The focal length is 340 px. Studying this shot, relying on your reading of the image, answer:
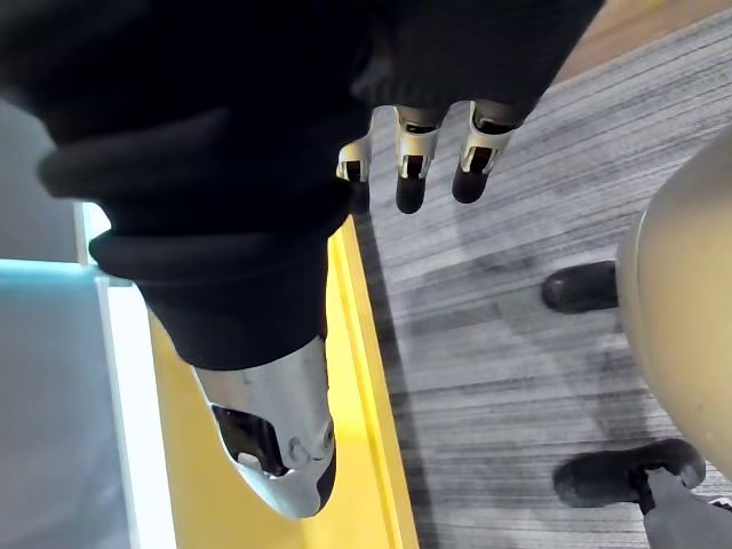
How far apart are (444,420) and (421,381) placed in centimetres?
7.6

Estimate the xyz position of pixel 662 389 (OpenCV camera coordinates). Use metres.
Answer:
(0.170, 0.058, 0.192)

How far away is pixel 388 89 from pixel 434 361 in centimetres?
60.4

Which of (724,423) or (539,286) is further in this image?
(539,286)

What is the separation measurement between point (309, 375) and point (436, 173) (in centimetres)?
62.5

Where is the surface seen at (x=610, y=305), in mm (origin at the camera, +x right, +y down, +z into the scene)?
(366, 29, 503)

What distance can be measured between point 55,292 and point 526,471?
1.088 meters

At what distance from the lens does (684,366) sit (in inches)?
6.69

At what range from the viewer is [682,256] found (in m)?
0.169

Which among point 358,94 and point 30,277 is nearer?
point 358,94

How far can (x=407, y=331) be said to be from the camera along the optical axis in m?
0.654

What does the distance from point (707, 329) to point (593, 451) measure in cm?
46.1

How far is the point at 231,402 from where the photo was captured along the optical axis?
0.071 metres

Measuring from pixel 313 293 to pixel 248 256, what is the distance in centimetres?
1.8

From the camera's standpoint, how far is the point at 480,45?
2.40 inches

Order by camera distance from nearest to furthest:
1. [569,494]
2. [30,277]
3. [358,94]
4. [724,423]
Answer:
[358,94]
[724,423]
[569,494]
[30,277]

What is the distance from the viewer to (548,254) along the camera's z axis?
0.549m

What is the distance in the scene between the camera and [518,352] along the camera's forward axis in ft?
1.848

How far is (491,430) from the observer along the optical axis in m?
0.580

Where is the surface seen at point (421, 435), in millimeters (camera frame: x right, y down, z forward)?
(117, 273, 635)

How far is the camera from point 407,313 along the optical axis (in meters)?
0.655

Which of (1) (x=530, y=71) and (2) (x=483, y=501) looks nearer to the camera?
(1) (x=530, y=71)

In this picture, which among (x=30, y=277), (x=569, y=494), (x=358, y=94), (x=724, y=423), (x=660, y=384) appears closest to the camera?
(x=358, y=94)
